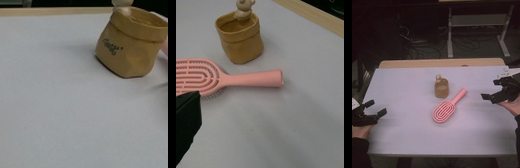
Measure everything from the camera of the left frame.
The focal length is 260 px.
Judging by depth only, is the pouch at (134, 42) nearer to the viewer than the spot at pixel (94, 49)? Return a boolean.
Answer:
True
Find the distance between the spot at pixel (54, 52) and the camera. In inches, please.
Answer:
14.5 inches
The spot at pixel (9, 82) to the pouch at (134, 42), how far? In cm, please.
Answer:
16.3 centimetres
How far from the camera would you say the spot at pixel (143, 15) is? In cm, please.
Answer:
38.0 centimetres
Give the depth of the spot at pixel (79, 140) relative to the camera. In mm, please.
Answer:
232 millimetres
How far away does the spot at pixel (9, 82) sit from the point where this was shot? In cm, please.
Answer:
27.3 centimetres
